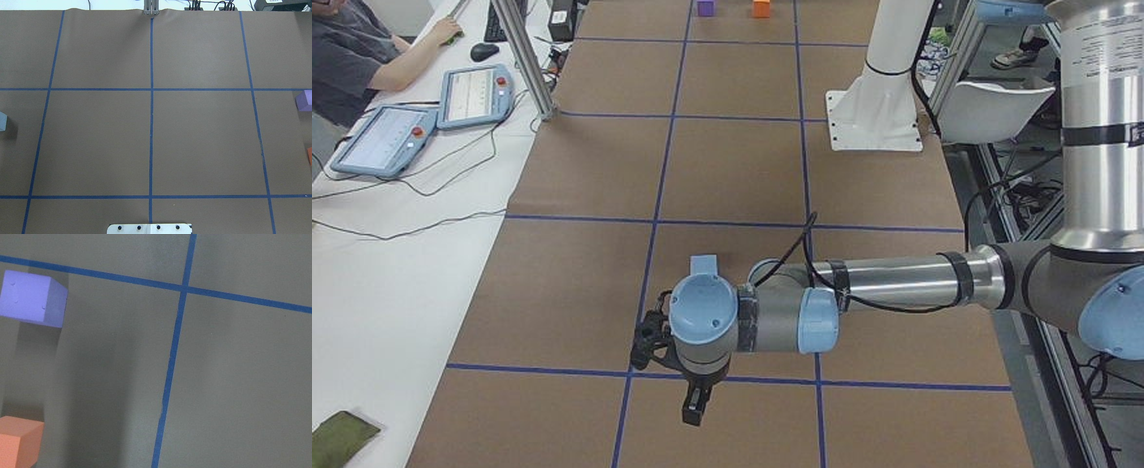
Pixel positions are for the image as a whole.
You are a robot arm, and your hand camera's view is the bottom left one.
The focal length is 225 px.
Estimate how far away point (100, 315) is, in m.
0.353
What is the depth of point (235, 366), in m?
0.357
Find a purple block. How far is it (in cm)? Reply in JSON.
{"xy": [32, 297], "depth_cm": 28.9}
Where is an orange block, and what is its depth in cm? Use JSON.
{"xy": [18, 441], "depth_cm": 28.2}
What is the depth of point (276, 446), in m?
0.356
